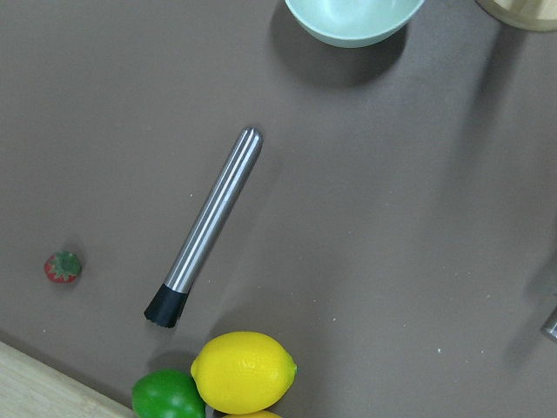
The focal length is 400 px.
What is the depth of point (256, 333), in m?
0.36
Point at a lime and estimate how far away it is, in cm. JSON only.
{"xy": [170, 394], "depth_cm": 35.2}
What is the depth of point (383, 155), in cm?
38.5
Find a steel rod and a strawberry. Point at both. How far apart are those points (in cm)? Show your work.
Steel rod: at (205, 228), depth ≈ 38.3 cm
Strawberry: at (63, 266), depth ≈ 39.6 cm
Difference in the image plane ≈ 14.8 cm
Depth difference = 39.6 - 38.3 = 1.3 cm
Total distance = √(difference in the image plane² + depth difference²) = √(14.8² + 1.3²) = 14.9 cm
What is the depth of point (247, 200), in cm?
39.9
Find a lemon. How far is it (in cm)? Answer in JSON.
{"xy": [244, 373], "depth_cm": 33.1}
